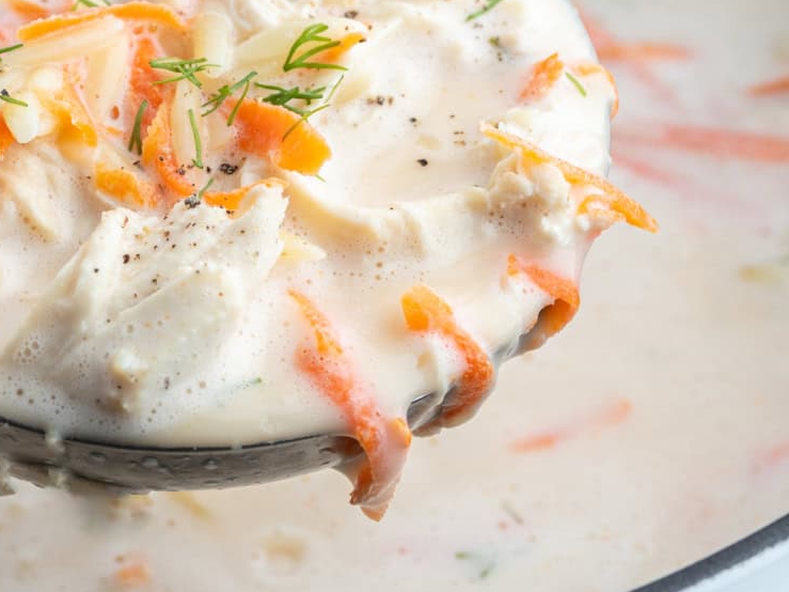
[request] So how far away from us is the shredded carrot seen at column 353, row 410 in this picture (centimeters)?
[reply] 36.4
